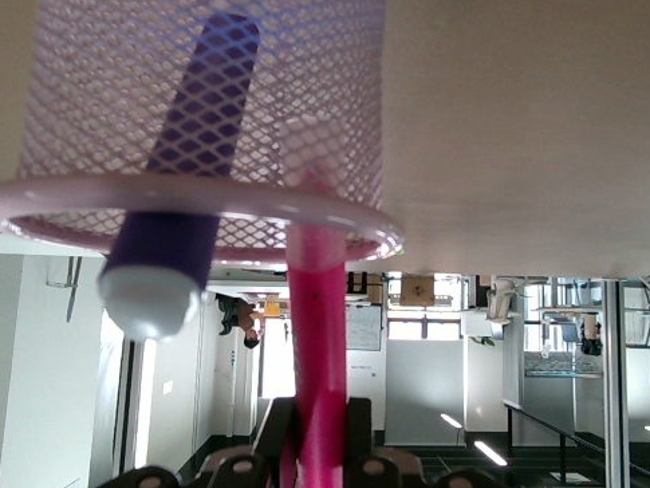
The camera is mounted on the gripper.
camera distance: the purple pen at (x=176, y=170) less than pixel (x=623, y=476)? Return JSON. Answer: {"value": true}
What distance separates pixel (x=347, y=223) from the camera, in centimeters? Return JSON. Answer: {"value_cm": 11}
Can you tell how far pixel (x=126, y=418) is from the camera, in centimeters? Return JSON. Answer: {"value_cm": 121}
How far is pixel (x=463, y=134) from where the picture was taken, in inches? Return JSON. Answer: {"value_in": 12}
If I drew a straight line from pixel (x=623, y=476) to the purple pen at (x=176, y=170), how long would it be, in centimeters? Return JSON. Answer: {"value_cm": 134}
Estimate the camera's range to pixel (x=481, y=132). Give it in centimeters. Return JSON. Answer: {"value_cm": 30}
